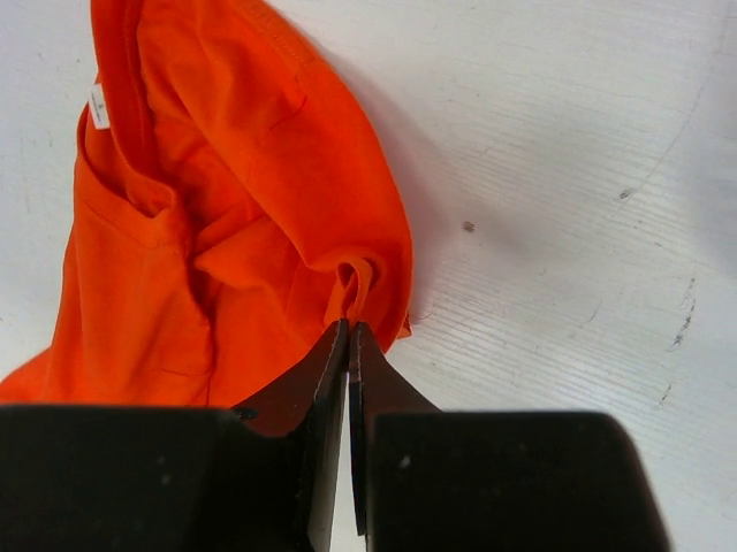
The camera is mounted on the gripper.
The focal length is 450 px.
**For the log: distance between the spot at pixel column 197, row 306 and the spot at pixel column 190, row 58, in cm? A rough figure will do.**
15 cm

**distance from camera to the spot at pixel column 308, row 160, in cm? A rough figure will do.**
25 cm

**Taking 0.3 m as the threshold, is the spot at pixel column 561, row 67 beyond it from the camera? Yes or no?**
No

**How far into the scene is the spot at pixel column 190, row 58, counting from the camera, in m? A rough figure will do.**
0.26 m

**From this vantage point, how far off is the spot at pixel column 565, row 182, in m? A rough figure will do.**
0.21 m

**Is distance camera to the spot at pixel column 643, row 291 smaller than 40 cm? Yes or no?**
Yes

